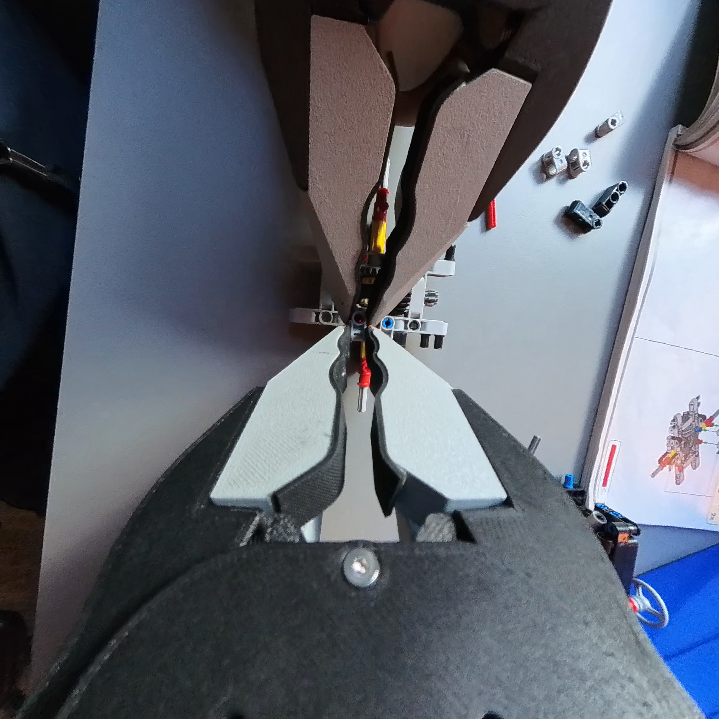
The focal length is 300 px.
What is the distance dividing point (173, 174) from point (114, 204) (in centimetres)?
3.3

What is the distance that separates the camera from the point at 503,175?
0.10m

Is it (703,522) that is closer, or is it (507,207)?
(507,207)

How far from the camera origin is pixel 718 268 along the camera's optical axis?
0.21 meters

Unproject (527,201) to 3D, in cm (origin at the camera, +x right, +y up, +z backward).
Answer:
(10.5, 9.9, -18.9)

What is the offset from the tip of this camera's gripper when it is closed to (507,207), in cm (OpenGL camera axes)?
(9.2, 8.1, -3.5)

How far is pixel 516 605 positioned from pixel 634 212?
26.3 cm

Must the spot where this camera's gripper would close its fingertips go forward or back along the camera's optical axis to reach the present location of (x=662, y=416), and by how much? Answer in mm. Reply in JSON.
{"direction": "forward", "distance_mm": 66}

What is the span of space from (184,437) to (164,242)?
10.6cm

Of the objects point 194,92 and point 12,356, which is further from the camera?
point 12,356

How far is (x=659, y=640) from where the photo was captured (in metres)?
0.19

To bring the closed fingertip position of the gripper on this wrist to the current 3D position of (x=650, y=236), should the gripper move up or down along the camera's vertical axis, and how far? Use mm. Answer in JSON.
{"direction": "up", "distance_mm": 68}

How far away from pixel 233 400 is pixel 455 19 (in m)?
0.18

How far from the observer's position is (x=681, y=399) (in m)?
0.22

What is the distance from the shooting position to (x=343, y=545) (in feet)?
0.17

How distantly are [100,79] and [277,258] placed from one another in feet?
0.37

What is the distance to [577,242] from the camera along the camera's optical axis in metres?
0.20

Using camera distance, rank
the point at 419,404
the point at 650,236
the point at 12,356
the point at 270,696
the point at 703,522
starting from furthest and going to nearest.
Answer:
the point at 703,522 → the point at 650,236 → the point at 12,356 → the point at 419,404 → the point at 270,696

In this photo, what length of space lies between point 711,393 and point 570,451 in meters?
0.12

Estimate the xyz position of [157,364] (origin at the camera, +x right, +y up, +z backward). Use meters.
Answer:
(-0.109, -0.003, -0.163)

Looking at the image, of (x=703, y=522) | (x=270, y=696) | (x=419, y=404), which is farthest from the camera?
(x=703, y=522)

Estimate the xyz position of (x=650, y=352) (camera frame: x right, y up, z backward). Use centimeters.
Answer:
(20.4, 0.5, -21.1)

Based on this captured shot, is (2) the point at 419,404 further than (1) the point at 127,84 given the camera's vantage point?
No

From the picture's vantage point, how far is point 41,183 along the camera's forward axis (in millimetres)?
161

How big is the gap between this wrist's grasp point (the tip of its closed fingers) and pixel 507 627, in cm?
12.3

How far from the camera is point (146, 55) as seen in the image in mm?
148

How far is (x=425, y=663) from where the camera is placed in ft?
0.13
